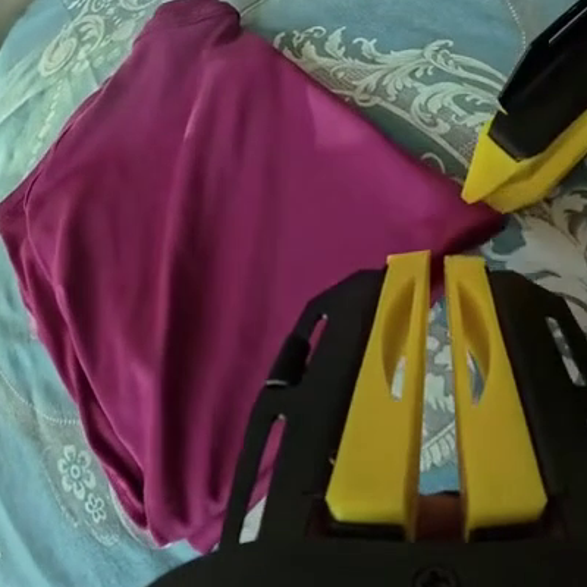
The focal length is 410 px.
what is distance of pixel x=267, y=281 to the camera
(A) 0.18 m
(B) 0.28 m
(B) 0.28 m
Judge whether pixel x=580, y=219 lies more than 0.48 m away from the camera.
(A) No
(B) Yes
(A) No
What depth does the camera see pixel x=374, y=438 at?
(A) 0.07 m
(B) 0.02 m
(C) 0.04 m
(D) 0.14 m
(A) 0.07 m
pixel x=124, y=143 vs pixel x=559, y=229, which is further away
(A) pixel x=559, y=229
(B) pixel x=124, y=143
(B) pixel x=124, y=143
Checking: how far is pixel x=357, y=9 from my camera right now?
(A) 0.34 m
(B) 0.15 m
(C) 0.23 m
(A) 0.34 m
